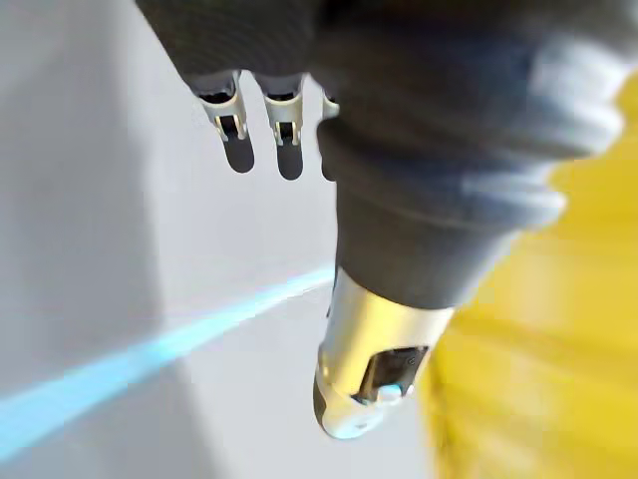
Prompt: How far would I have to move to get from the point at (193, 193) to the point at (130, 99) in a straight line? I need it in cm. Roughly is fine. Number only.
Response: 17

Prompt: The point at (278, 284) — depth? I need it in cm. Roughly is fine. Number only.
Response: 65

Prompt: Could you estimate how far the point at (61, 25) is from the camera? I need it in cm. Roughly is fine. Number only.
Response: 42

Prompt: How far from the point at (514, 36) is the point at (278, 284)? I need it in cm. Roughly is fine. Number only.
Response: 63

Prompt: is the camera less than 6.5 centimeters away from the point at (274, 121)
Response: No

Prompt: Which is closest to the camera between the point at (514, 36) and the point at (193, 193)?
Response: point at (514, 36)

